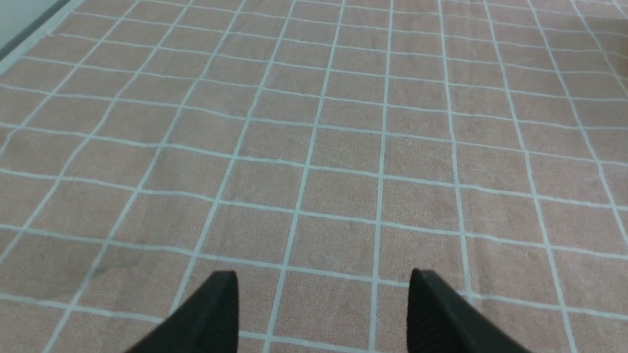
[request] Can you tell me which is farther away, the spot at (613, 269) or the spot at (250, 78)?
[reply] The spot at (250, 78)
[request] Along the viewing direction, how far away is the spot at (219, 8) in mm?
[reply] 442 mm
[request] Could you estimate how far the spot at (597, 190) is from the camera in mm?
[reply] 295 mm
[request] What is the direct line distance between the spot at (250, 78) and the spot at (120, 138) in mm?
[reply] 106 mm
